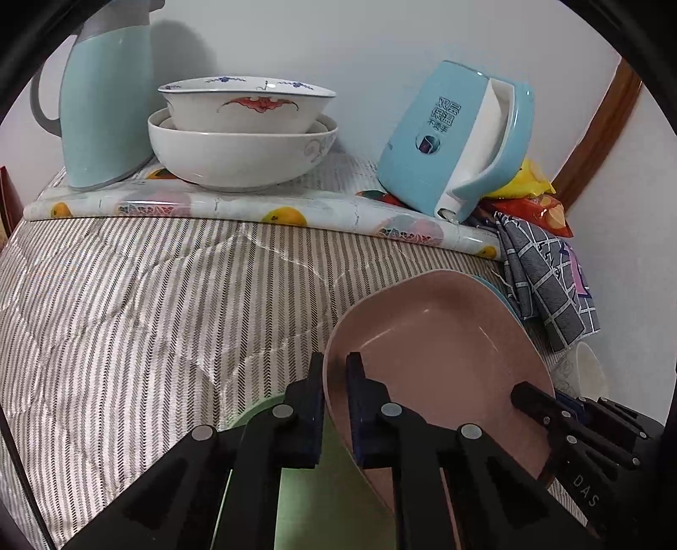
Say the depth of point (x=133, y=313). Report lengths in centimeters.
14.1 cm.
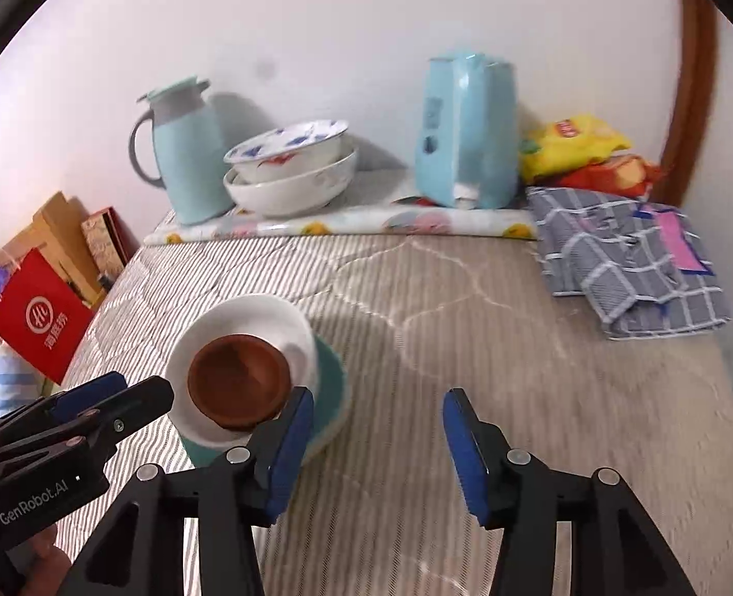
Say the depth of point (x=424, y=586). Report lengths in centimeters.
14.4 cm.
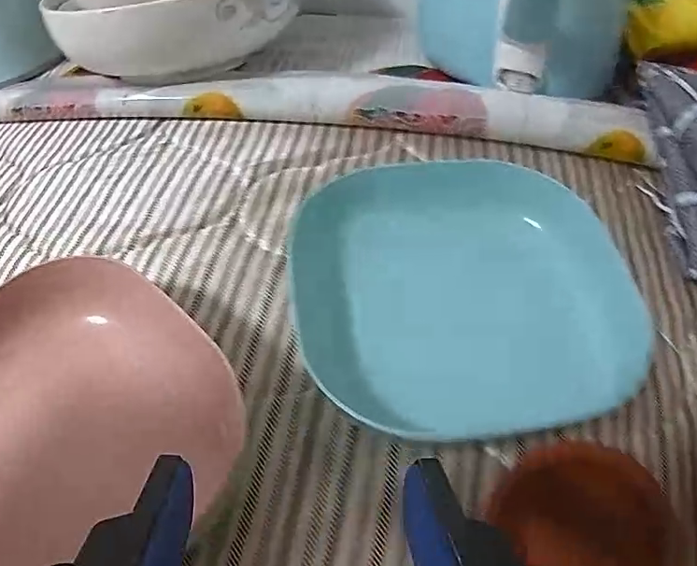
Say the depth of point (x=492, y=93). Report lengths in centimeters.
31.5 cm.
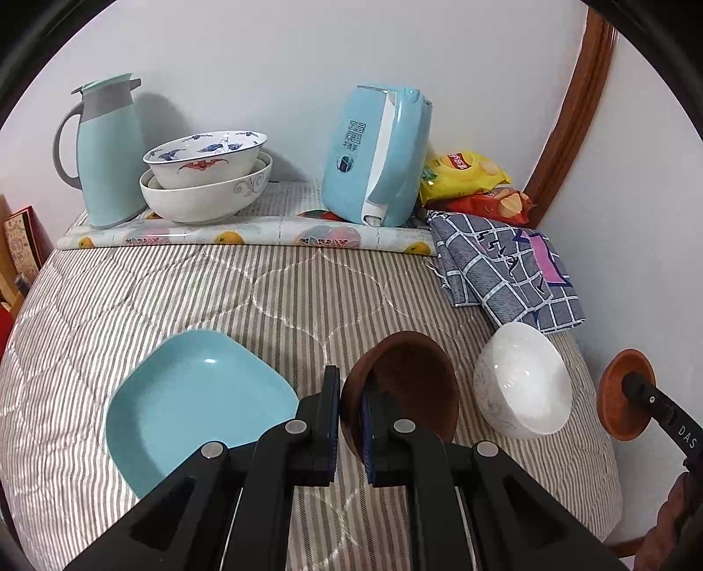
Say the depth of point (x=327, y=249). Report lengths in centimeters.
34.0 cm.
